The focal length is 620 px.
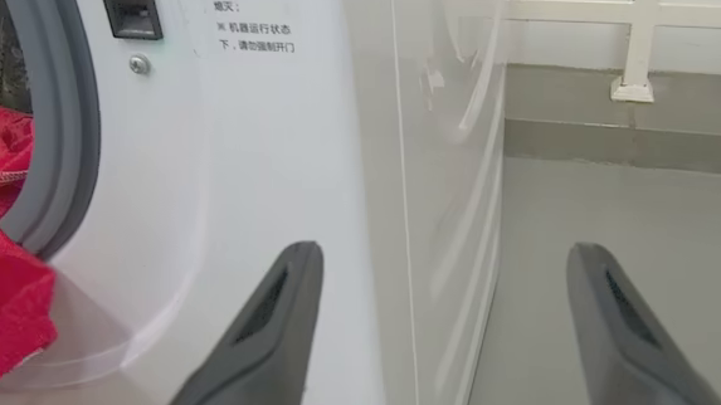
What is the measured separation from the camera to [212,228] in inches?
11.44

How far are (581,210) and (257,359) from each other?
3.133ft

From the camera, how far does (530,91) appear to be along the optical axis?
1.20 meters

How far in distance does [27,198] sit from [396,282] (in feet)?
0.67

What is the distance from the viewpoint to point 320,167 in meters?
0.25

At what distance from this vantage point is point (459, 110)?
1.413 feet

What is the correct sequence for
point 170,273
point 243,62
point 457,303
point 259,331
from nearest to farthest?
point 259,331, point 243,62, point 170,273, point 457,303

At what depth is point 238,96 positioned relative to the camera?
246mm

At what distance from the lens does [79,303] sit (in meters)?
0.39

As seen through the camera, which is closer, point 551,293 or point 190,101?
point 190,101

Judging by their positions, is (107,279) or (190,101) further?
(107,279)

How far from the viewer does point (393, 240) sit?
0.30m

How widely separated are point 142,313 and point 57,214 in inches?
2.80

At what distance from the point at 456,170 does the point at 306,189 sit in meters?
0.21

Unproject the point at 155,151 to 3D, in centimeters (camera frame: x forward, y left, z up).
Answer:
(30.2, 9.6, 2.4)

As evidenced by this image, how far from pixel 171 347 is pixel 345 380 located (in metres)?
0.10

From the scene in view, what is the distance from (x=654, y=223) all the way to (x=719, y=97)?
14.47 inches

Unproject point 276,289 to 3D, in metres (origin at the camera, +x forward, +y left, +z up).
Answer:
(0.098, 0.013, -0.014)

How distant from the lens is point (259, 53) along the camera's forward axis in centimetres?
23.2

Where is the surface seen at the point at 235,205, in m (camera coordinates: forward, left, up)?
(0.278, 0.055, -0.001)

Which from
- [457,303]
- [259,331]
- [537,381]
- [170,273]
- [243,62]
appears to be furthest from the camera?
[537,381]

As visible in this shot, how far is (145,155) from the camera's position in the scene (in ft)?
1.00
